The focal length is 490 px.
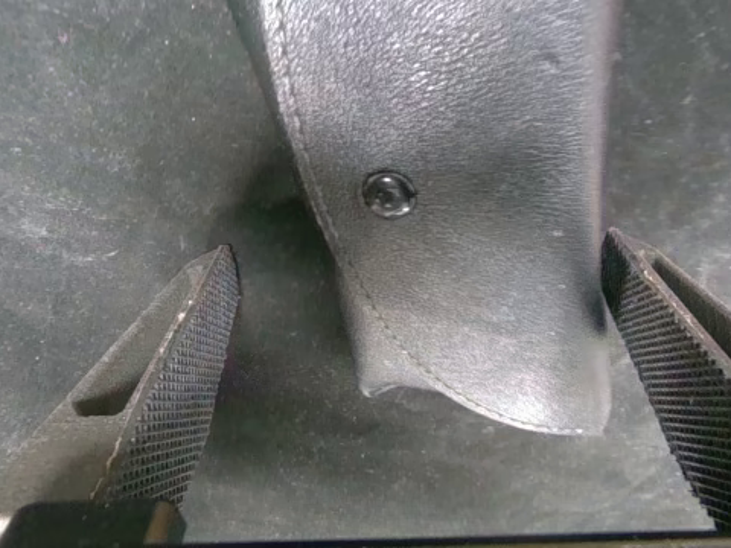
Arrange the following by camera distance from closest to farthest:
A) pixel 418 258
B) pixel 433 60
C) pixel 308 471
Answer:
pixel 433 60 → pixel 418 258 → pixel 308 471

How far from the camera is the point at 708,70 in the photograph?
4.60 inches

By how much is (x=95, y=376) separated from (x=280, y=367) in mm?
71

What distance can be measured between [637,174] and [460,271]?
71mm

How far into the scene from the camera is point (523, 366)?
0.372 ft

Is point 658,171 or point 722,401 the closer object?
point 722,401

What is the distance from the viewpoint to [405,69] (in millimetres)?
74

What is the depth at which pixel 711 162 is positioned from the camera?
132 mm

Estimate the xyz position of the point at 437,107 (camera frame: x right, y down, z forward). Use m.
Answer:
(0.011, -0.026, 0.076)

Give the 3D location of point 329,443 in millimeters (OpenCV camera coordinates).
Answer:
(-12, 60, 174)

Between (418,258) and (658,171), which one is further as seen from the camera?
(658,171)

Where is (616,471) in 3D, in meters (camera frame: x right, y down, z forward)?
(0.115, 0.091, 0.222)

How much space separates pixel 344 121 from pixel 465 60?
0.069 feet

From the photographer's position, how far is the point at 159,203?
0.11 meters

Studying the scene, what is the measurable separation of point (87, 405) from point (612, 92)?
0.13 meters

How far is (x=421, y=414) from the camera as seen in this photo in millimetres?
173

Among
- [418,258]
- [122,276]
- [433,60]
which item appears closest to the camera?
[433,60]

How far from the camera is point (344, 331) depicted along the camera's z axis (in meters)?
0.14

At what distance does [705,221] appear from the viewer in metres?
0.14

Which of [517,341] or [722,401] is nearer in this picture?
[722,401]

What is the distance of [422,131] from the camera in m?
0.08

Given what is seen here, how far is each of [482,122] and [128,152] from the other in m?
0.07

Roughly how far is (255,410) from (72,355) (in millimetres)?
54
